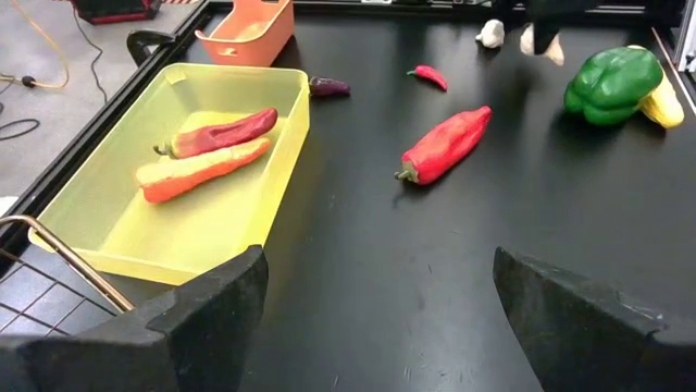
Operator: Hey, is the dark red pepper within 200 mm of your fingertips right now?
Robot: no
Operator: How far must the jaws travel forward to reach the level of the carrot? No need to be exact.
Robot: 268 mm
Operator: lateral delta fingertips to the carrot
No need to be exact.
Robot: 172 mm left
